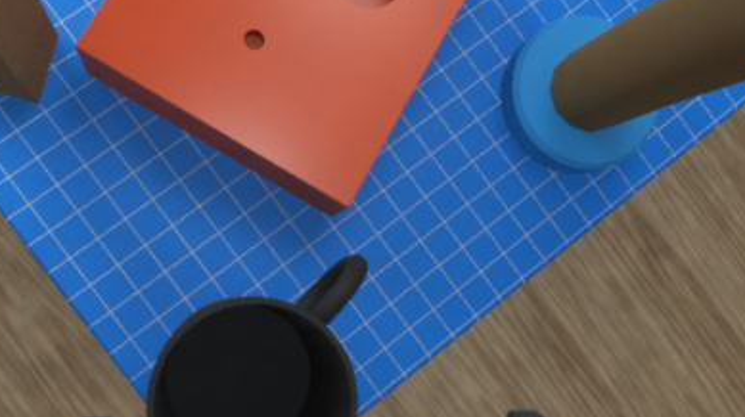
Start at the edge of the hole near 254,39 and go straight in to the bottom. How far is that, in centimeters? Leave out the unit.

0.8

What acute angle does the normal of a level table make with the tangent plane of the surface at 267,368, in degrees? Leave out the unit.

90

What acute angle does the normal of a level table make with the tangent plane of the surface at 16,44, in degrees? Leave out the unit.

0

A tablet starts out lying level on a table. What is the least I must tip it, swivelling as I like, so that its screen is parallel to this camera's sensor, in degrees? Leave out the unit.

15

